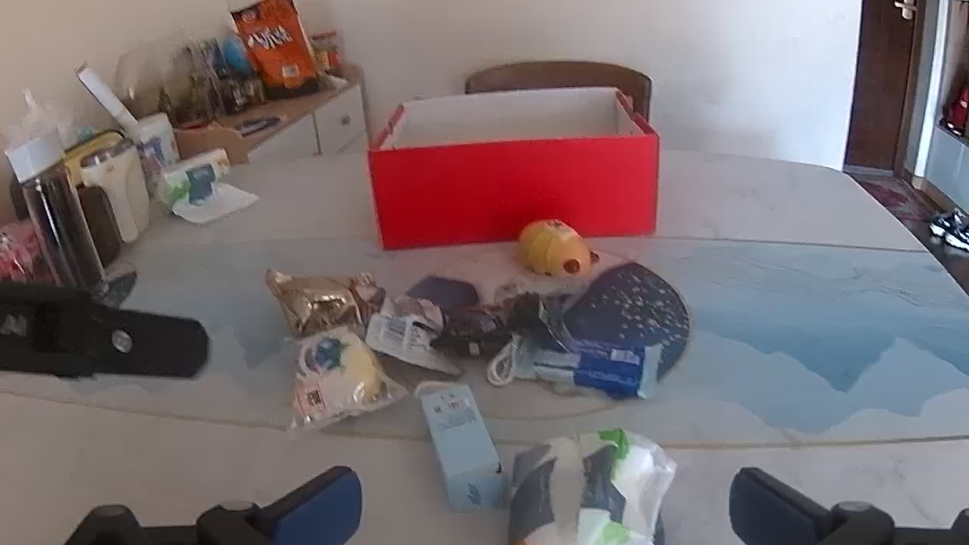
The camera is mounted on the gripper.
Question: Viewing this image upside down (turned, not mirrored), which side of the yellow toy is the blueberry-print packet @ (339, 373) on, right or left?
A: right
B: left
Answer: A: right

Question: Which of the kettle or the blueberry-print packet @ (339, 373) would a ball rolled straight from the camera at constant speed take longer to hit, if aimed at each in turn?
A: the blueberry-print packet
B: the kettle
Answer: B: the kettle

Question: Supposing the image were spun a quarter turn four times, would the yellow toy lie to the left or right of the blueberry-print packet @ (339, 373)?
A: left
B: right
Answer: B: right

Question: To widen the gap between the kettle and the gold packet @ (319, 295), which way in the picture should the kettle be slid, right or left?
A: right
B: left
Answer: B: left

